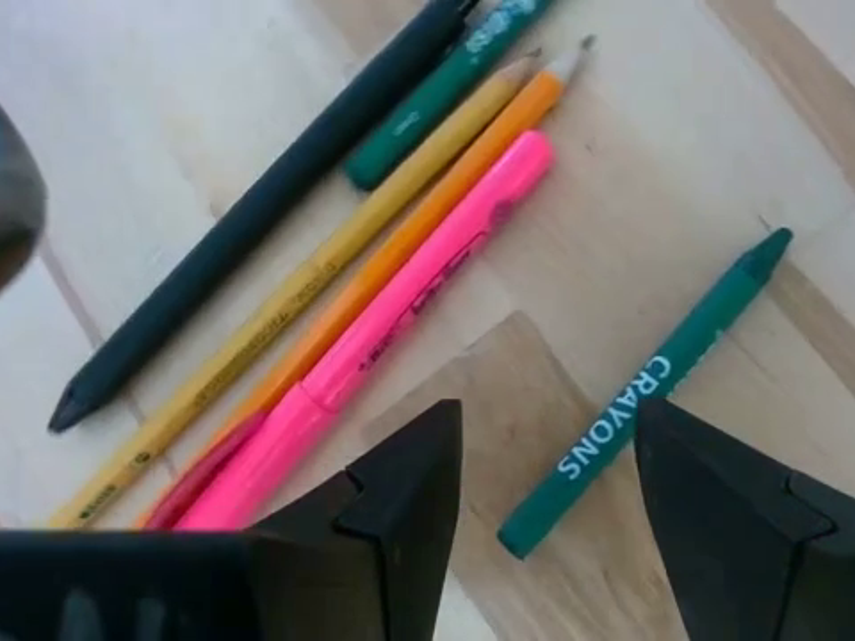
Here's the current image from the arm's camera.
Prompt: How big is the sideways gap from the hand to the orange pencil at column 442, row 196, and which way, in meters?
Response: Left by 0.023 m

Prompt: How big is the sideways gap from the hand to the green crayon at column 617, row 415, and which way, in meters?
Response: Right by 0.014 m

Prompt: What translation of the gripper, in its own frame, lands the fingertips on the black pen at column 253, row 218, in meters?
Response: Left by 0.069 m, up by 0.033 m, forward by 0.040 m

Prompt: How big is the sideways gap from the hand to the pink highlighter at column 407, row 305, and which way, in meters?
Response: Left by 0.031 m

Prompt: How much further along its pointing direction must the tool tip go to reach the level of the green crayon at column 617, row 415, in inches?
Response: 0.3 in

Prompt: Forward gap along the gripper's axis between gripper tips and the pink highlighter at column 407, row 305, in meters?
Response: 0.025 m

